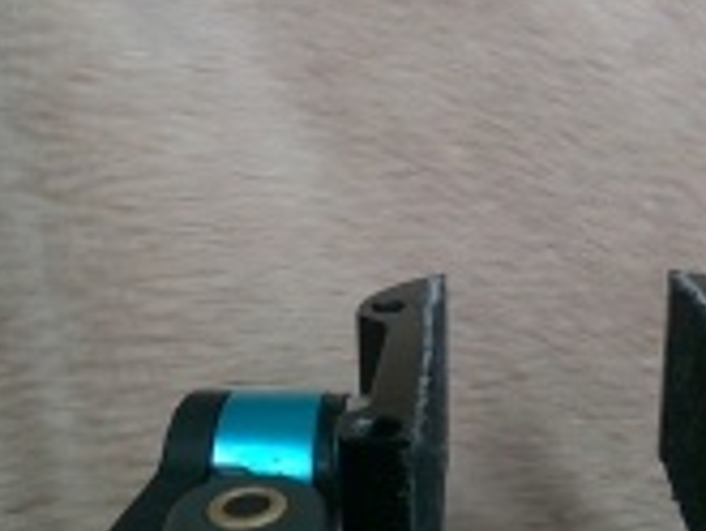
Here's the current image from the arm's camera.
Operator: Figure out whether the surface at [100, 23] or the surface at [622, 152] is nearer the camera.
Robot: the surface at [622, 152]
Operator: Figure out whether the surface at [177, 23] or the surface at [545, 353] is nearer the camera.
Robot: the surface at [545, 353]
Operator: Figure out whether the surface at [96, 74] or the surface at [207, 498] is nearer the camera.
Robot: the surface at [207, 498]
